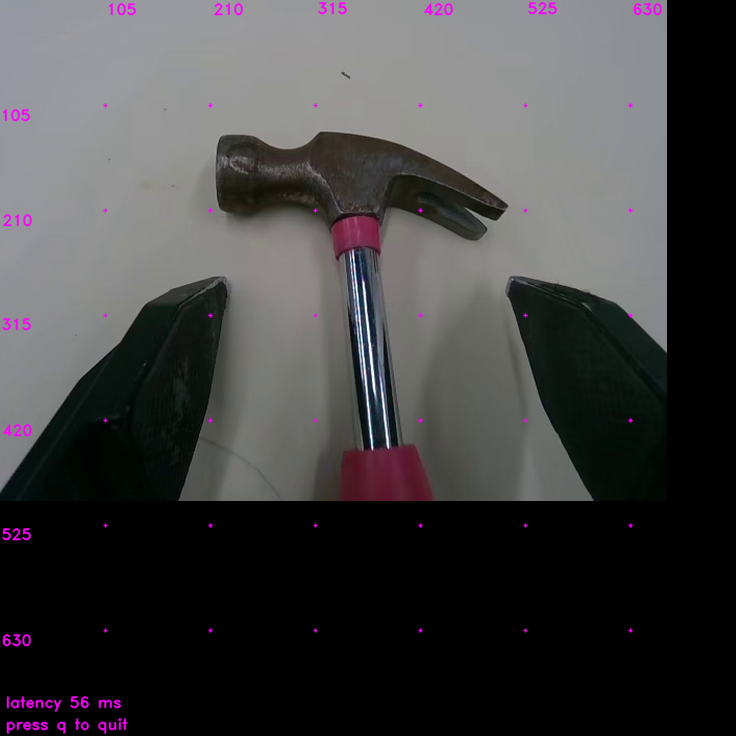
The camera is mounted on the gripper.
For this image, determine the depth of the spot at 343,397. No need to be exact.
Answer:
96 mm
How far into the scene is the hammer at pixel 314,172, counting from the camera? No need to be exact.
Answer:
105 mm
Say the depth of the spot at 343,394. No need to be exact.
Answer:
96 mm
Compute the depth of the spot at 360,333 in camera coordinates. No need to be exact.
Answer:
93 mm
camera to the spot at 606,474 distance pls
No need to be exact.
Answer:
68 mm
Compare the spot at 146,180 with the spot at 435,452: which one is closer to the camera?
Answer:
The spot at 435,452
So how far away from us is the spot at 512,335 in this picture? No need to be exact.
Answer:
107 mm
